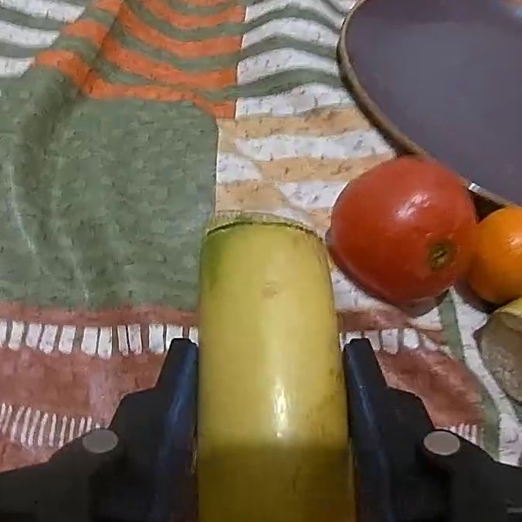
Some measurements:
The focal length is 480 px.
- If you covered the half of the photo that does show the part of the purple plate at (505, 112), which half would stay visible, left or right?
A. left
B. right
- A
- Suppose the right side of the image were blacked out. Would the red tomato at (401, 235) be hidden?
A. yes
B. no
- A
